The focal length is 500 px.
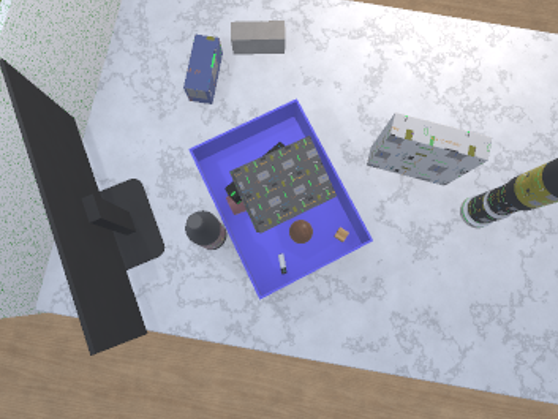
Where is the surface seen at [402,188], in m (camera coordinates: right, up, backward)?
(0.330, 0.057, -1.340)

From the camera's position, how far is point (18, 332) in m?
1.949

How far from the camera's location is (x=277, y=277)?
4.269 ft

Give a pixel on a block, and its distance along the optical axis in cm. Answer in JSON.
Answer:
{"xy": [258, 37], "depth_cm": 130.6}

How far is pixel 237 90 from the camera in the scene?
1.375m

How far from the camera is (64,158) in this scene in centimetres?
103.4

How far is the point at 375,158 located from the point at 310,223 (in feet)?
0.781

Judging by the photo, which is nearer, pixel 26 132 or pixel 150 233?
pixel 26 132

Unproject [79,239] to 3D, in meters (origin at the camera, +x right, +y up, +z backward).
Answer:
(-0.373, -0.054, -0.950)

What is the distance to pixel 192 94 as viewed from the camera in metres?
1.311

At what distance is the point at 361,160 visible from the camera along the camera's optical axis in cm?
135.0

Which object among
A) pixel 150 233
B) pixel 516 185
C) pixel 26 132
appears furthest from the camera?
pixel 150 233

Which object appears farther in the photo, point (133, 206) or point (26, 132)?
point (133, 206)

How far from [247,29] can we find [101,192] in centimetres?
58.0

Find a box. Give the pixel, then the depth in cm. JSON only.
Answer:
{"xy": [283, 184], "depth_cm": 117.4}

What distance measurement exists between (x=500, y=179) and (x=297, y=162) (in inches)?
22.74

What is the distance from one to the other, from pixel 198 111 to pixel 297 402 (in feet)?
3.805

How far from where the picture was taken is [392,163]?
1.267 metres

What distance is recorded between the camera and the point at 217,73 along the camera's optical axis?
1.358 metres
